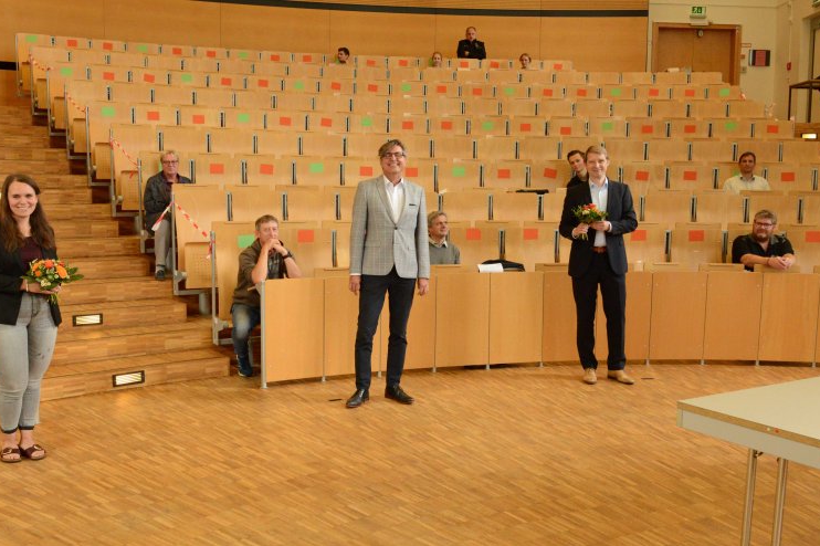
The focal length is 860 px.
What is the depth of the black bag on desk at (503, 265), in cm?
455.5
